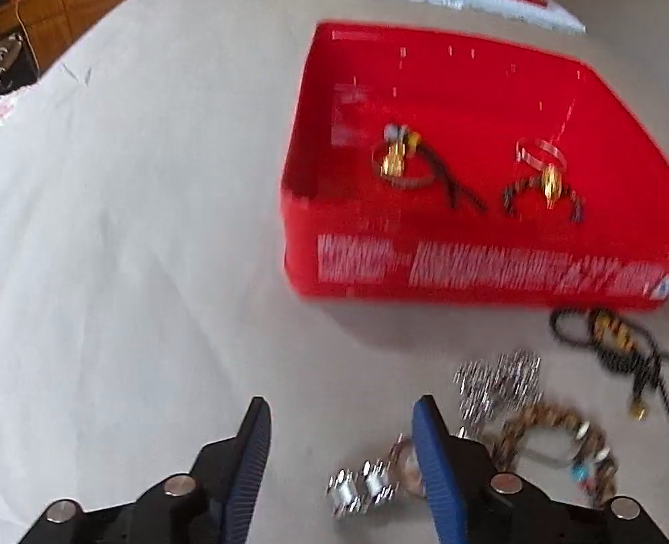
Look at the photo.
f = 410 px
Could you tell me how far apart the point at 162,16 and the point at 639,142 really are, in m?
0.634 m.
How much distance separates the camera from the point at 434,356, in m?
0.195 m.
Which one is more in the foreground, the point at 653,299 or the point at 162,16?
The point at 653,299.
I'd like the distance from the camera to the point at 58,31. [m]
1.614 m.
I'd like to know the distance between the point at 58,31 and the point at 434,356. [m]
2.549 m.
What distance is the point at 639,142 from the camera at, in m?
0.237 m.
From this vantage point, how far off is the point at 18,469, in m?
0.145 m.
